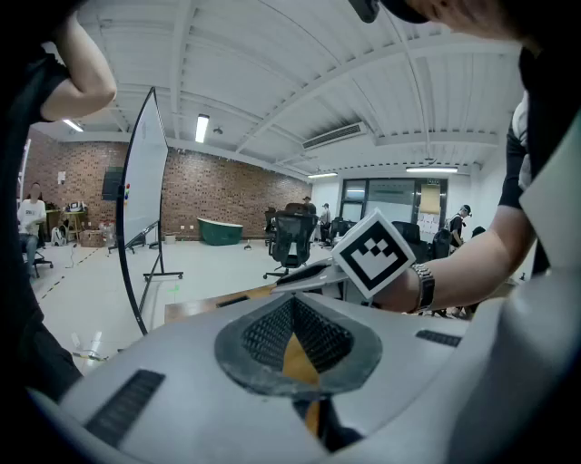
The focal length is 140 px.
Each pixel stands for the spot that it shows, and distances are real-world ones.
* **distance between pixel 410,174 and pixel 258,262:** 519 cm
* **camera-nearest of pixel 258,262 and pixel 410,174:** pixel 258,262
* **pixel 167,237 observed depth:** 273 cm
* **pixel 359,137 range from camera:** 212 cm
